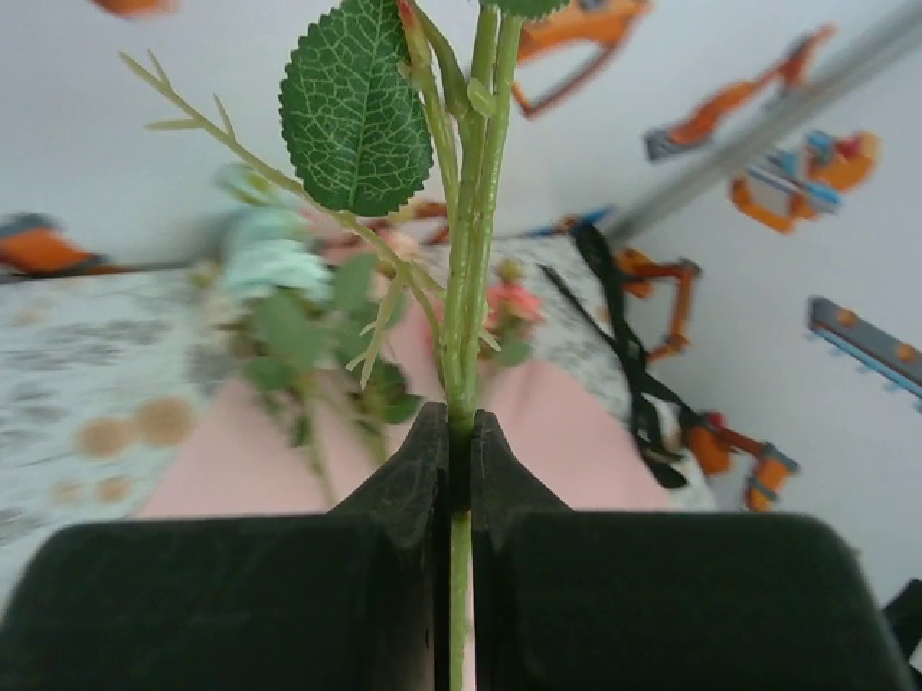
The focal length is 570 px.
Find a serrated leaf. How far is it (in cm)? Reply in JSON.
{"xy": [353, 121], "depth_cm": 11.4}
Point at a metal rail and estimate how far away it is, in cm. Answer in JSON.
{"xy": [891, 39], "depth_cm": 59.0}
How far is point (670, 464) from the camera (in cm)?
71.6
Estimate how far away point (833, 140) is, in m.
0.658
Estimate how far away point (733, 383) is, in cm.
79.3
